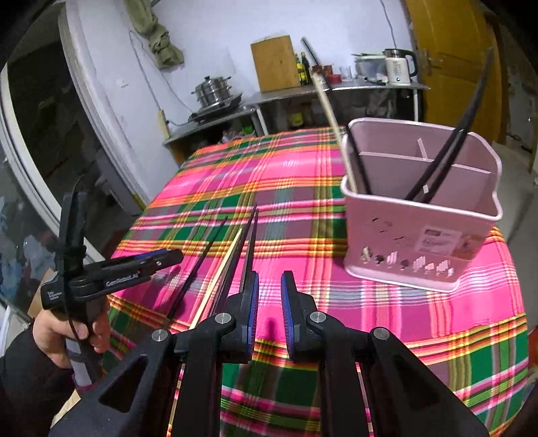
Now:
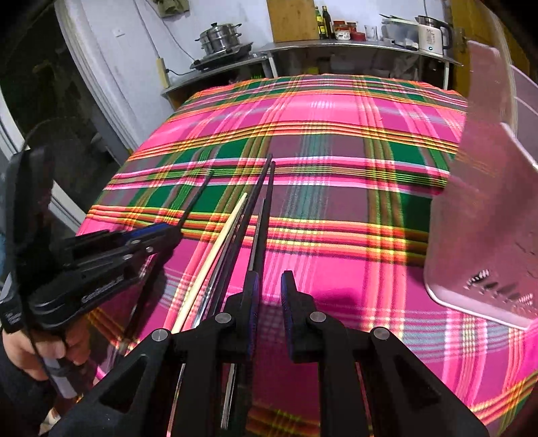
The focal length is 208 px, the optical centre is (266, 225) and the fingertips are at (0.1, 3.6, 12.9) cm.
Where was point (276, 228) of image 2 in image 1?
[258, 246]
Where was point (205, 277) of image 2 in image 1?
[217, 282]
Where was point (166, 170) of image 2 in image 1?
[185, 216]
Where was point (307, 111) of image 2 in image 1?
[280, 169]
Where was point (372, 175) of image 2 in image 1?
[317, 211]
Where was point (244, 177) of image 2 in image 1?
[240, 219]
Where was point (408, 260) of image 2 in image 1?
[333, 255]
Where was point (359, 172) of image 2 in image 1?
[309, 209]
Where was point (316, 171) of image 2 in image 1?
[282, 212]
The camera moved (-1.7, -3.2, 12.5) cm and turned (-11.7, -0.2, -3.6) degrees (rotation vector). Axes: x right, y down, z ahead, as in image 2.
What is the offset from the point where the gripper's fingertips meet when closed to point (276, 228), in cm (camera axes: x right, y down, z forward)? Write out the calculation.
In image 1: (258, 246)
Lens distortion: small
With the camera's turn undone = (258, 246) rotated by (11.7, 0.2, 3.6) degrees = (259, 203)
Disparity in y = 203 − 228 = -25 px
Pixels from centre = 203 − 225 = -22 px
Depth = (focal length × move down − pixels from centre × move ahead) / disparity = (208 × (-3.2) − (-22) × 12.5) / (-25) = (-665.6 − (-275)) / (-25) = -390.6 / (-25) = 15.6 cm
Right of the camera = (x − centre x) × depth / focal length = (276 − 266) × 15.6 / 208 = 0.8 cm
Down from the camera = (y − centre y) × depth / focal length = (228 − 225) × 15.6 / 208 = 0.2 cm
From the fingertips = (right, down, depth) − fingertips = (0.8, 0.2, 15.6) − (0.1, 3.6, 12.9) = (0.7, -3.4, 2.7) cm
Between the fingers? no
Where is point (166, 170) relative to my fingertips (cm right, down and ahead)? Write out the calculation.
In image 1: (185, 216)
Lens distortion: too large to triangulate
Estimated depth ≈ 26.5 cm
Right of the camera ≈ -14.4 cm
Down from the camera ≈ -7.9 cm
From the fingertips = (right, down, depth) − fingertips = (-14.4, -7.9, 26.5) − (0.1, 3.6, 12.9) = (-14.5, -11.5, 13.6) cm
Between the fingers? no
